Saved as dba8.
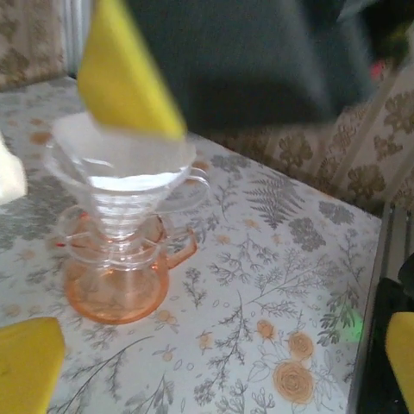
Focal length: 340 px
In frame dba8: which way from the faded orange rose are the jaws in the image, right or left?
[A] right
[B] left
B
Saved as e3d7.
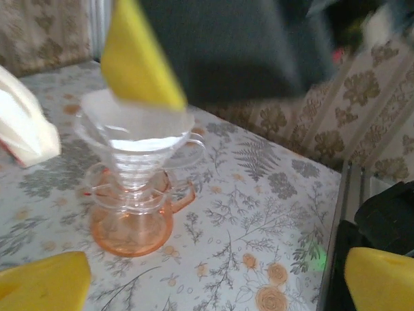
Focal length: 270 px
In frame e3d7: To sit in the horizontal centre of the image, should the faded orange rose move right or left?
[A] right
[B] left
B
